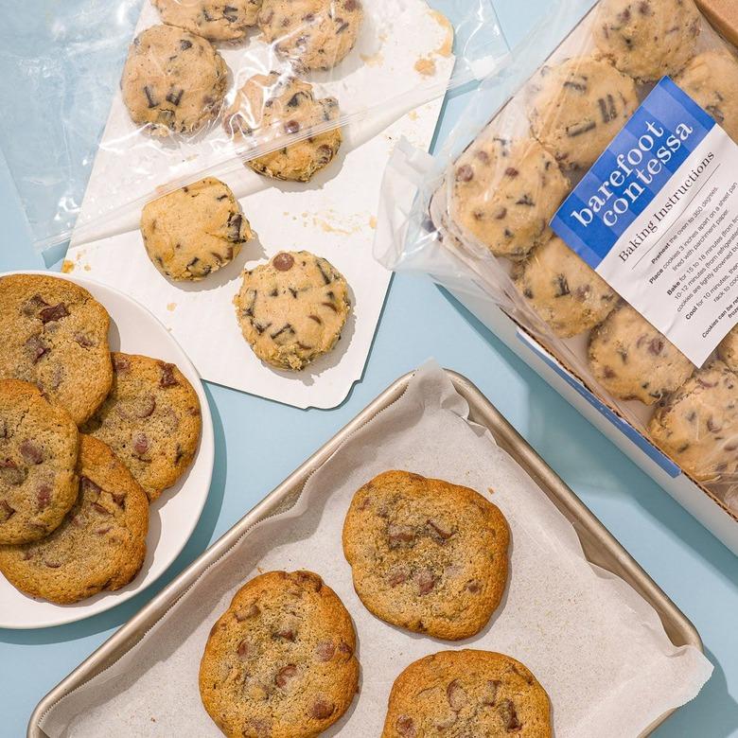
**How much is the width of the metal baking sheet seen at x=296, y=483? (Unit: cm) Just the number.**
31.3

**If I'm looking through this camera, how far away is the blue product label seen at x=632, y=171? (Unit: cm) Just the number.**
62.3

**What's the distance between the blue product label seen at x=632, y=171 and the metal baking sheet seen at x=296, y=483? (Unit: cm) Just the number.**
24.4

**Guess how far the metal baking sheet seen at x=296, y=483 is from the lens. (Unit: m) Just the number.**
0.708

